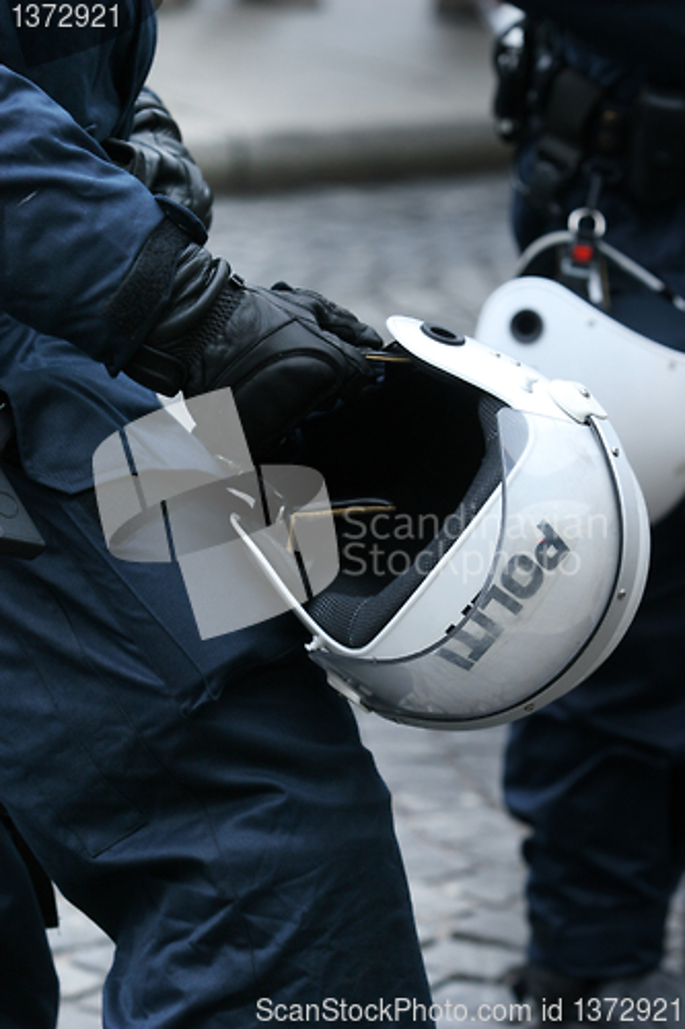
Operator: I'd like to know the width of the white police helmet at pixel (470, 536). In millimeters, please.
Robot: 274 mm.
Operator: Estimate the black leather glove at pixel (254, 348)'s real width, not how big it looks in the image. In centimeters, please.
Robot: 12.2 cm.
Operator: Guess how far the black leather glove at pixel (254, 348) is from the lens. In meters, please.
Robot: 1.448 m.
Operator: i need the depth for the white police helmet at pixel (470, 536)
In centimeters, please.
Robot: 145.1 cm.
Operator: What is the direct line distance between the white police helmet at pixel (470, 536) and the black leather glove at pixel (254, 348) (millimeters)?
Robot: 202 mm.
